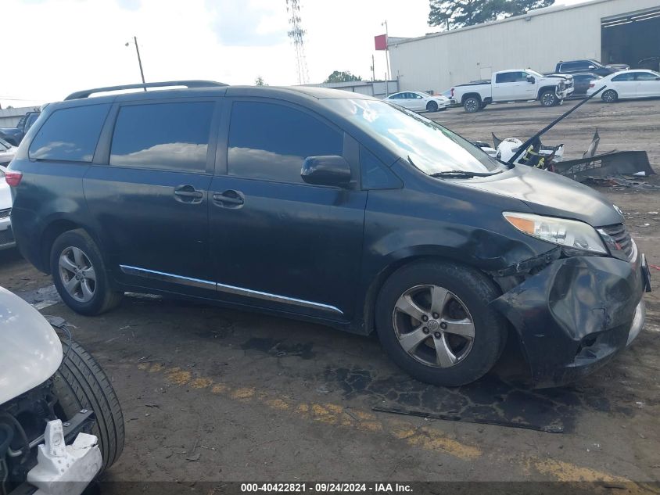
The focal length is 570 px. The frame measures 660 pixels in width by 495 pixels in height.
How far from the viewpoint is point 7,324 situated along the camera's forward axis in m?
2.13

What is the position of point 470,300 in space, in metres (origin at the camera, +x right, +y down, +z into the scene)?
(0.79, 0.30, 3.22)

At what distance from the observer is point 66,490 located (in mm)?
2006

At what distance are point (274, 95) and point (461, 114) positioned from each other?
92.7 feet

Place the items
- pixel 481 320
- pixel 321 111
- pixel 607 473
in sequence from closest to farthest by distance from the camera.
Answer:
pixel 607 473, pixel 481 320, pixel 321 111

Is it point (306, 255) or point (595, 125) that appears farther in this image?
point (595, 125)

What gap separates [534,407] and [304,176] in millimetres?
1911

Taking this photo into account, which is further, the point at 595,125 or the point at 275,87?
the point at 595,125

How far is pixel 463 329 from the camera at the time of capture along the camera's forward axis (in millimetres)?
3294

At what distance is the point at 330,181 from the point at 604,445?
6.84ft

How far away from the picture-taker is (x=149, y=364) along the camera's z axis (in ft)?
13.5

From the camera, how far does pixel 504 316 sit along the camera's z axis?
3146 mm

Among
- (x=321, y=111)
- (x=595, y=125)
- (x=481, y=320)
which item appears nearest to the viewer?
(x=481, y=320)

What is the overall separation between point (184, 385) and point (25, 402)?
178cm

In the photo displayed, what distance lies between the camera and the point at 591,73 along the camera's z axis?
3065cm

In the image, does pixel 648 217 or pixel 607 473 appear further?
pixel 648 217

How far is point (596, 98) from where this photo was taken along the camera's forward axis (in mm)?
28476

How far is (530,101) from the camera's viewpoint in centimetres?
3199

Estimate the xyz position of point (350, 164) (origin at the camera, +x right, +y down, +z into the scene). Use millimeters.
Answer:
(131, -525, 3623)

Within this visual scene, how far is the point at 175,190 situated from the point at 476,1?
242ft

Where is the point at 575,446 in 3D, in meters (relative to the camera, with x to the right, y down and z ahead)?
(1.25, 1.01, 2.91)

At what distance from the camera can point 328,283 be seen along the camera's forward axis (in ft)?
12.2

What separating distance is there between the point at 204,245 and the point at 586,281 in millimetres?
2530
